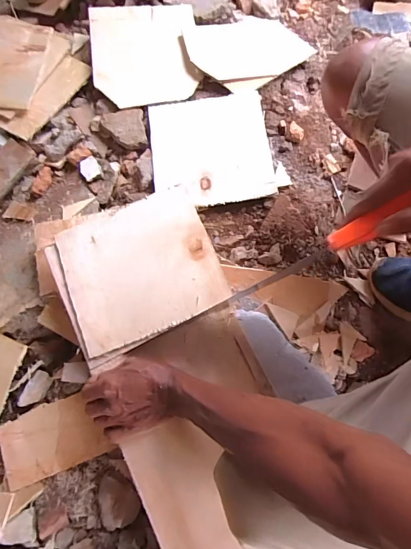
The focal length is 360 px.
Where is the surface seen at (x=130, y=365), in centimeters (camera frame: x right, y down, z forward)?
(-9.4, 11.5, 45.7)

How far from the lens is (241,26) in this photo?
0.785 meters

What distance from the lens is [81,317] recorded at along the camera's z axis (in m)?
0.500

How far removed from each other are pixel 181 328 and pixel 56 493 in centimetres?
31.8

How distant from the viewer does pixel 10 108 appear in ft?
2.241

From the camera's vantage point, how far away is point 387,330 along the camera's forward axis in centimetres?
63.2

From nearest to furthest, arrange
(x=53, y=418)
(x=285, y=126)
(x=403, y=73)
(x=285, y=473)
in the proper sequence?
(x=285, y=473) → (x=403, y=73) → (x=53, y=418) → (x=285, y=126)

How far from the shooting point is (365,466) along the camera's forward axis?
9.23 inches

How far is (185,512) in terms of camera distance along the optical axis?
1.478ft

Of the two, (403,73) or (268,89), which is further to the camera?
(268,89)

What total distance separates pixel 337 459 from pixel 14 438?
1.655 ft

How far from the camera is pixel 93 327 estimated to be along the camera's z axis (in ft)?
1.622

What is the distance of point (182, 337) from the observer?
1.592 feet

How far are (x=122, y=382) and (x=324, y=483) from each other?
263mm

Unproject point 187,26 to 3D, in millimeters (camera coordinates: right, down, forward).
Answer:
(-38, -522, 766)

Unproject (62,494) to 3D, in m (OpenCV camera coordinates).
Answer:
(-0.212, 0.326, 0.539)

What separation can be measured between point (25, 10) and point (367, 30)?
0.786 m

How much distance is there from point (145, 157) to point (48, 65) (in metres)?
0.269

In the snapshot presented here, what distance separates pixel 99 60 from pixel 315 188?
0.500 metres

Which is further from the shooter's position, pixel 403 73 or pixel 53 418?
pixel 53 418

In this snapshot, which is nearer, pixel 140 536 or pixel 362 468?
pixel 362 468

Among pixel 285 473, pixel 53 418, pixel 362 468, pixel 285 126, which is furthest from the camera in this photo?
pixel 285 126

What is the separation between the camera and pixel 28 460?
547 mm
